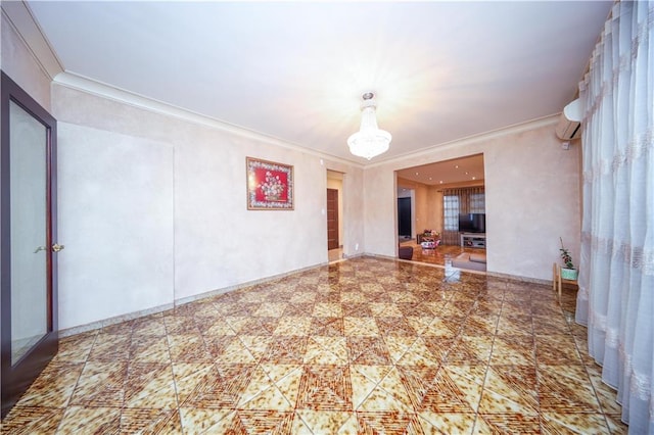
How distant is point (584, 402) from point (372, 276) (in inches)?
110

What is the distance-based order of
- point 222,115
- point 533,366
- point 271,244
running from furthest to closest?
point 271,244, point 222,115, point 533,366

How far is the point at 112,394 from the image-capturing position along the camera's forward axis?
1427mm

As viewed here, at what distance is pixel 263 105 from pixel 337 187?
4.96m

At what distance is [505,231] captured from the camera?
379 cm

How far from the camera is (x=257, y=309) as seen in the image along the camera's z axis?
8.76ft

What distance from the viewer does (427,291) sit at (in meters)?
3.16

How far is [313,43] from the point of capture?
5.90 ft

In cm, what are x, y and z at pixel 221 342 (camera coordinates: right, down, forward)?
(-98, 115, 198)

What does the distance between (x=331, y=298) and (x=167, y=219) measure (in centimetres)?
239

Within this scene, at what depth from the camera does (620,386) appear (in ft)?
4.29

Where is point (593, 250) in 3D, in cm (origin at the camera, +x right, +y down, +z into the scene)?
(218, 27, 176)

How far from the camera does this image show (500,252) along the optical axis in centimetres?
384

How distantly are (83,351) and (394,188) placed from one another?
5617 mm

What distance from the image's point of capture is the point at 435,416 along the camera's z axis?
1218 millimetres

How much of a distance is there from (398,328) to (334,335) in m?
0.65

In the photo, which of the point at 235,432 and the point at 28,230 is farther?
the point at 28,230

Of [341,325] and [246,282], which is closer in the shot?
[341,325]

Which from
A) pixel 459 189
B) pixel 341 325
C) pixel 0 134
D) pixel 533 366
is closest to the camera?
pixel 0 134

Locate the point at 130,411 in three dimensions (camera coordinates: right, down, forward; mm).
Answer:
(-1195, 1177, 1304)

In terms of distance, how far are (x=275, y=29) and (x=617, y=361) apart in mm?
3323

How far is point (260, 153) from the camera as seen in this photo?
12.4ft

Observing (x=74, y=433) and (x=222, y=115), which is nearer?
(x=74, y=433)
